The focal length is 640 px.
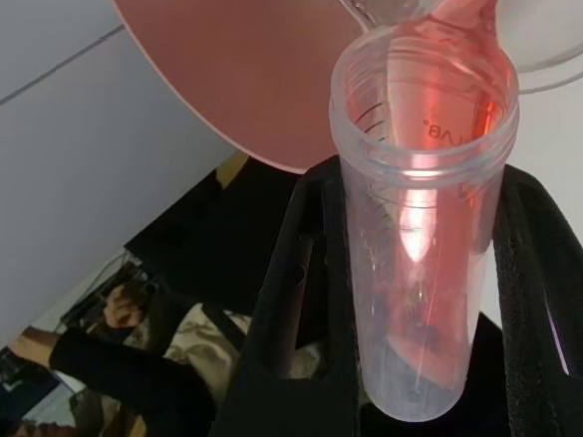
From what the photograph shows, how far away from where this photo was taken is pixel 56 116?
461 mm

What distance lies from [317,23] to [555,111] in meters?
0.115

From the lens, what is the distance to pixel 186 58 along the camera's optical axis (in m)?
0.300

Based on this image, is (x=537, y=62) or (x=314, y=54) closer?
(x=537, y=62)

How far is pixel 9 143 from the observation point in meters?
0.443

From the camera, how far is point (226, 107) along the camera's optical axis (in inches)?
11.76

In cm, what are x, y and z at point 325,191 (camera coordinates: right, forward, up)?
(0.7, 11.8, 0.5)

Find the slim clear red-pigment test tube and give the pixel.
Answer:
[425,246]

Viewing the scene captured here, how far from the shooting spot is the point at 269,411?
0.077 m

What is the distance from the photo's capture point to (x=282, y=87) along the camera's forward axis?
296 millimetres

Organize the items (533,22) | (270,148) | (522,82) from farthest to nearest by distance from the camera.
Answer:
(270,148) → (522,82) → (533,22)

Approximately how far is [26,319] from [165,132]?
0.763 feet

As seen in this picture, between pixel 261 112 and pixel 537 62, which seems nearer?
pixel 537 62

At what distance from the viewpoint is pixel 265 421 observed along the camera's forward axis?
7.6cm

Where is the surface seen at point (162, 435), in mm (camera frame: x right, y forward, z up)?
(-205, 1095, -356)

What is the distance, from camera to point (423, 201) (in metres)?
0.107

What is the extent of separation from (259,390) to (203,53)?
0.801ft
